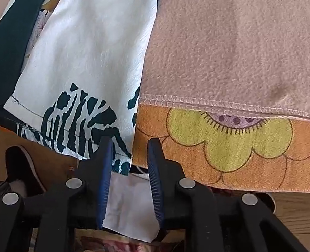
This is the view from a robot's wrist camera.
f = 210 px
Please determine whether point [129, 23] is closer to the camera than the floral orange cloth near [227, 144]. nope
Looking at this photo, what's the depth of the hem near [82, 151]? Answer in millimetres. It's 142 millimetres away.
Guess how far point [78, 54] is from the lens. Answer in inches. Estimated at 6.2 inches.
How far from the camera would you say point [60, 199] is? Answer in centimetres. 6.8 centimetres or so.
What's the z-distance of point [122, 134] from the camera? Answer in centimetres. It's about 13.4 centimetres away.
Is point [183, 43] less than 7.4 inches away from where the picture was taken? yep
